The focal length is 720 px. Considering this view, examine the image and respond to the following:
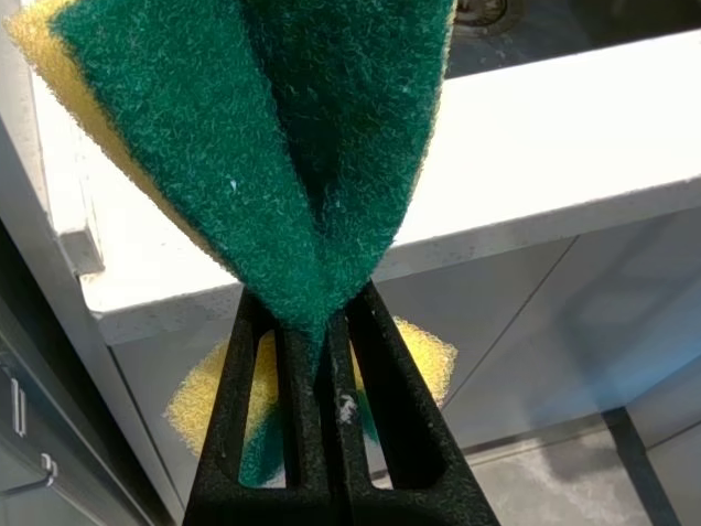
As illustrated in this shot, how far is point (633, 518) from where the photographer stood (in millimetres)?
1121

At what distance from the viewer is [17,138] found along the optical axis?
0.869 feet

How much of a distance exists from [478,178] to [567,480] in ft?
2.820

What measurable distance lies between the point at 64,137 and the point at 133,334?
4.24 inches

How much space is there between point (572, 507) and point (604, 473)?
79mm

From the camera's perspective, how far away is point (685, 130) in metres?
0.441

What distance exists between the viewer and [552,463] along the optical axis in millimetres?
1145

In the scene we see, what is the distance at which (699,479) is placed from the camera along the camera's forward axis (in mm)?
1038

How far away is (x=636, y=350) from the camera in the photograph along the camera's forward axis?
2.707ft

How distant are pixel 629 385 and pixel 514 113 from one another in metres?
0.669

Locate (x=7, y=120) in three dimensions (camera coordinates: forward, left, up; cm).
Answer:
(25.2, 12.7, 5.3)

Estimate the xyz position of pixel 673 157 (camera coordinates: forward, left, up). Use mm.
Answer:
(430, -179, 59)

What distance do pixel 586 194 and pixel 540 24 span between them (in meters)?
0.456

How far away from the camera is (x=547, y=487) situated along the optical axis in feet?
3.685

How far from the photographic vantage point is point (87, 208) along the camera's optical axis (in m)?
0.330

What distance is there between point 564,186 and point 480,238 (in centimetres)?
5.4

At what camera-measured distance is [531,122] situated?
16.97 inches

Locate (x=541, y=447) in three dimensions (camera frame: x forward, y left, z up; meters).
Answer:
(1.154, -0.295, -0.290)
